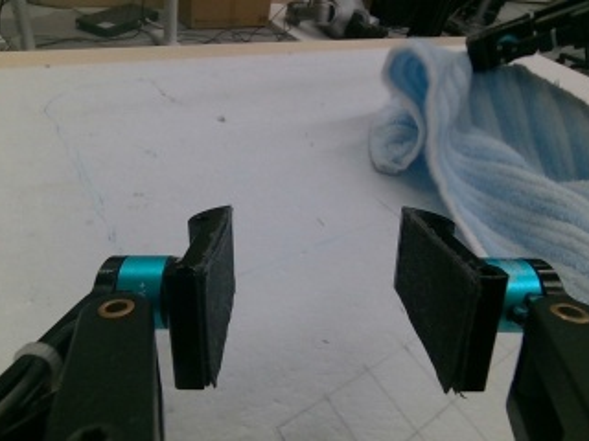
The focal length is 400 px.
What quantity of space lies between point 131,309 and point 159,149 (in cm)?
16.6

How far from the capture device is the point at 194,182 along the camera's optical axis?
0.659ft

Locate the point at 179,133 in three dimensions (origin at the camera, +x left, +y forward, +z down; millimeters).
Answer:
(67, 231, -51)

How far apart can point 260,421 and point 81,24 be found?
85.75 inches

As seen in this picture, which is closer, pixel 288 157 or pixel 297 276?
pixel 297 276

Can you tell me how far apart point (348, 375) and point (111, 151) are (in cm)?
16.0

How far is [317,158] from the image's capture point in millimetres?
242

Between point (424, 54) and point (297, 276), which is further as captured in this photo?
point (424, 54)

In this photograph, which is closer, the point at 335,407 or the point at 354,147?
the point at 335,407

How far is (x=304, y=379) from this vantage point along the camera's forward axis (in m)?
0.136

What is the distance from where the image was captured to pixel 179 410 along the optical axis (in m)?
0.119

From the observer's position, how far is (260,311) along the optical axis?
152mm

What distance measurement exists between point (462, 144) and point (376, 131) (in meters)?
0.058

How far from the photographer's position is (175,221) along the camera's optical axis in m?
0.178

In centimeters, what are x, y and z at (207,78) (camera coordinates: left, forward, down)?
(6.5, 29.4, -10.6)

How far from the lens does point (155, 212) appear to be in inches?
7.07

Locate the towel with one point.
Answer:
[531,166]

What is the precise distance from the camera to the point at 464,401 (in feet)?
0.469
